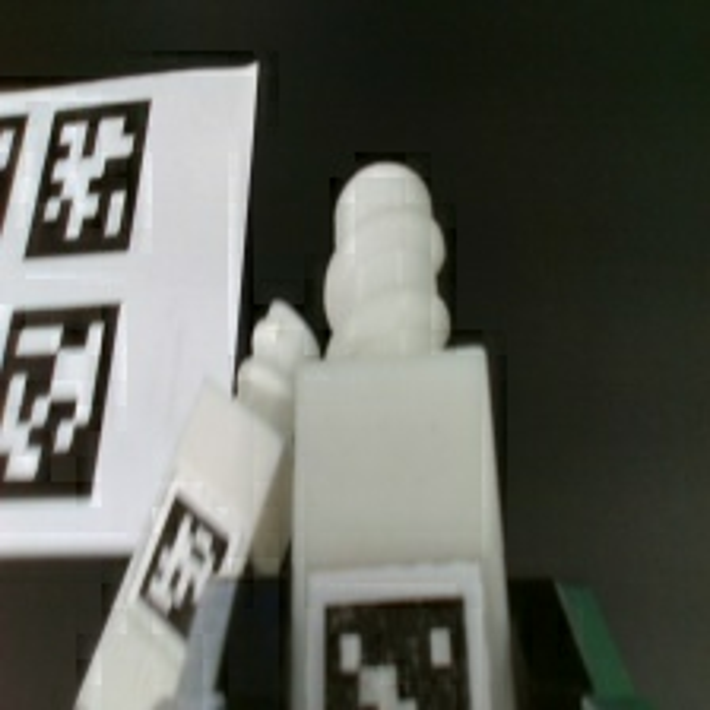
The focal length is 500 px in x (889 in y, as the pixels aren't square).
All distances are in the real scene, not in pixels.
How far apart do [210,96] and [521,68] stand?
0.445 ft

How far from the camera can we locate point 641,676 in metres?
0.149

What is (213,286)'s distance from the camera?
0.649 ft

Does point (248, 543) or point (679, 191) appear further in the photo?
point (679, 191)

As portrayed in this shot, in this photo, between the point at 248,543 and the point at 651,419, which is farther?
the point at 651,419

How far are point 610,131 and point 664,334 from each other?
5.2 centimetres

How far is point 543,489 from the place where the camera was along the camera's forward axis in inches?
6.55

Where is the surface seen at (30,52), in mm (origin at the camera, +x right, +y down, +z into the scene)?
(-160, -81, 243)

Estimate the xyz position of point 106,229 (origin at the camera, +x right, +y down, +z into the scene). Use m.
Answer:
(-0.106, -0.028, 0.210)

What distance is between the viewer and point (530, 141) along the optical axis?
203 mm

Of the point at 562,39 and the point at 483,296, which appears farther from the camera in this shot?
the point at 562,39

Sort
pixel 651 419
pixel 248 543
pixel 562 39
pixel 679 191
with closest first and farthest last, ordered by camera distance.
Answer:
1. pixel 248 543
2. pixel 651 419
3. pixel 679 191
4. pixel 562 39

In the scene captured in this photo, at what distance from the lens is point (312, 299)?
0.632 feet

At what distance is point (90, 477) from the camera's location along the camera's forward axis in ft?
0.595

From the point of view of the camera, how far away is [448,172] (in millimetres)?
202

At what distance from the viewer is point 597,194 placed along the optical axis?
7.61 inches

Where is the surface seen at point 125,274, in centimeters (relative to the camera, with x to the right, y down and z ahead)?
(-9.5, -1.7, 20.3)

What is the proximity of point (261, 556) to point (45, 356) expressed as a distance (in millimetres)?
114

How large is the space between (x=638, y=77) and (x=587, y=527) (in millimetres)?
113

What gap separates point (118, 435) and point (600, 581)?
168mm

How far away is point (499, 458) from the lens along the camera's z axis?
0.558 feet

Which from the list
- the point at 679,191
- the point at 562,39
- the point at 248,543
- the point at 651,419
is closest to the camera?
the point at 248,543

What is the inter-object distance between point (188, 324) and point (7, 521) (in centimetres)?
7.3
